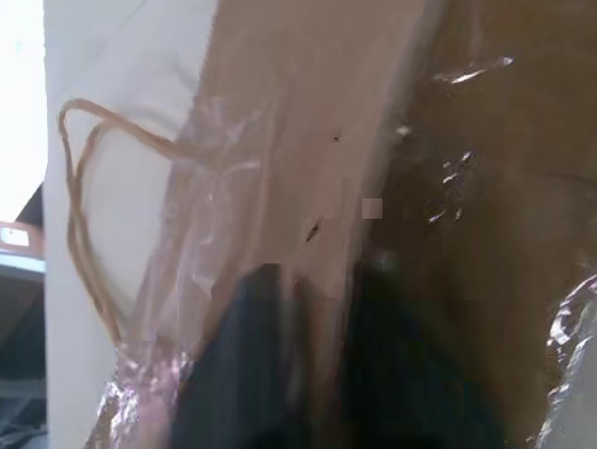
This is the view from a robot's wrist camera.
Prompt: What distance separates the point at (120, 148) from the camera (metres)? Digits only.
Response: 0.236

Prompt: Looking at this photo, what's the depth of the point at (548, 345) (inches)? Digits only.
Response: 3.2

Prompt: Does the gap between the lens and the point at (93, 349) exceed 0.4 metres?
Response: No.

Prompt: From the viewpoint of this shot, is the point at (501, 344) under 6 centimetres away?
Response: No.

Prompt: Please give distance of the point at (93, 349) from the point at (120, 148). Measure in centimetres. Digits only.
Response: 9.3

